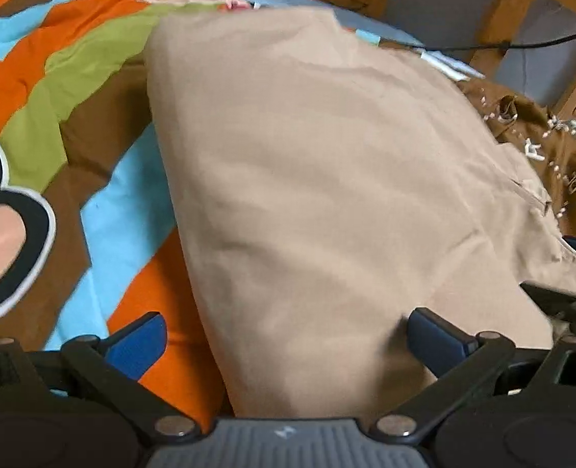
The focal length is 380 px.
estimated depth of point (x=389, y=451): 53 millimeters
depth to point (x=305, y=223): 147 millimeters
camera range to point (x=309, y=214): 150 millimeters
